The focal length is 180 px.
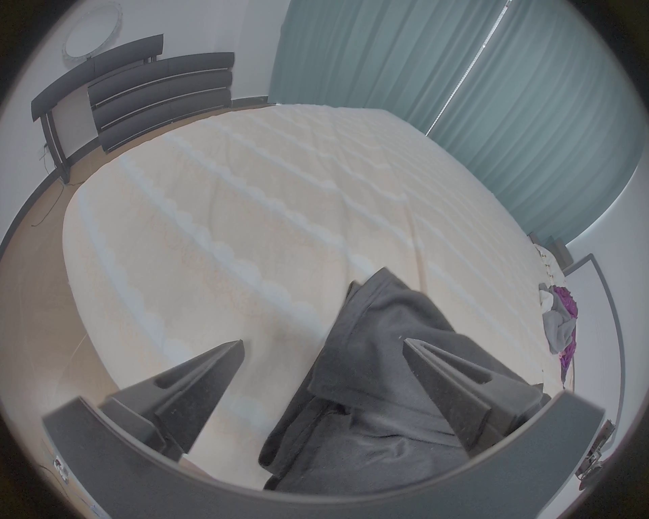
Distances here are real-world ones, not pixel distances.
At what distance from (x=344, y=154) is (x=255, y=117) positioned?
0.198 meters

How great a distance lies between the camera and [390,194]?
258 millimetres

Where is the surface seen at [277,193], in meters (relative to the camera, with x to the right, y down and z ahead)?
(-0.052, -0.075, 0.188)

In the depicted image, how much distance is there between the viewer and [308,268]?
5.89 inches

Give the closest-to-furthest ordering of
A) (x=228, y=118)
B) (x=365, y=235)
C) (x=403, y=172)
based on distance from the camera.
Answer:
(x=365, y=235)
(x=228, y=118)
(x=403, y=172)

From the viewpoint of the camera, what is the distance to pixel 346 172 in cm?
25.2

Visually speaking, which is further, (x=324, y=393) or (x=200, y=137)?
(x=200, y=137)

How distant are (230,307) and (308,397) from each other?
0.268ft

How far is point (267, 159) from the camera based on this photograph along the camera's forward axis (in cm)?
21.6

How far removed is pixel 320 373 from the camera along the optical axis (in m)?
0.108

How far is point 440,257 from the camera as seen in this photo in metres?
0.226

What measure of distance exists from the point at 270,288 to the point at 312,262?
4.4 cm

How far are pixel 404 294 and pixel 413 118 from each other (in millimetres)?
1558

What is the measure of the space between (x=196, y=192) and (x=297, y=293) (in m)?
0.147

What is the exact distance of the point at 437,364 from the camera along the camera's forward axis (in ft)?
0.207

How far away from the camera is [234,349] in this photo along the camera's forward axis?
84 mm

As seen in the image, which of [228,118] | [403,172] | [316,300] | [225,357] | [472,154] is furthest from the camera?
[472,154]

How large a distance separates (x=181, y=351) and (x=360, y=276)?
0.512ft

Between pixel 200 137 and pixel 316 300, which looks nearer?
pixel 316 300

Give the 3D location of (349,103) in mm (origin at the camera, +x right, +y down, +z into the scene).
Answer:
(226, -1371, 1211)

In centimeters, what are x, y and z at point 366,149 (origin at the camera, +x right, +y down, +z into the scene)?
(9.0, -23.6, 33.1)

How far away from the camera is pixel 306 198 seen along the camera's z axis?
0.647 ft

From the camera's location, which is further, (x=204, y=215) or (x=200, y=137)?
(x=200, y=137)
